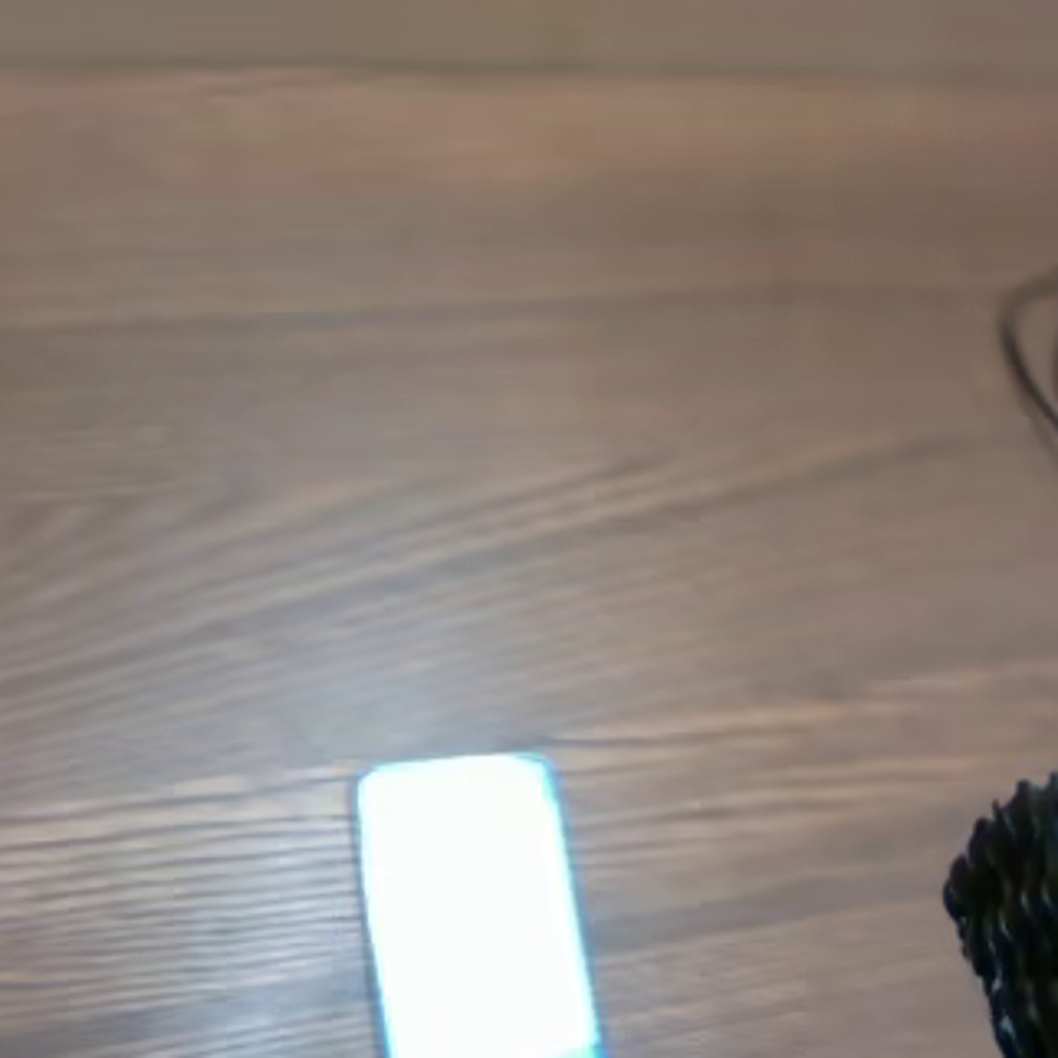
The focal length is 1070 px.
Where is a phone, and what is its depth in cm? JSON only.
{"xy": [461, 832], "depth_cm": 39.9}
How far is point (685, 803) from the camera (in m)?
0.42
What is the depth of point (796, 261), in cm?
57.6
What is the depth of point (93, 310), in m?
0.48
